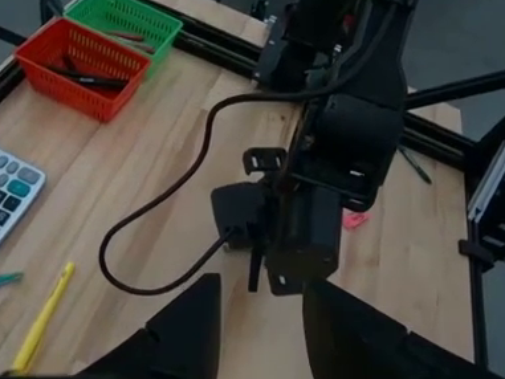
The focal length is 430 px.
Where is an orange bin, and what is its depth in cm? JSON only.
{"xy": [101, 57], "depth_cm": 64.2}
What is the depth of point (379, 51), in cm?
33.8
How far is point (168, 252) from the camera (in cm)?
53.2
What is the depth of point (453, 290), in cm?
62.6
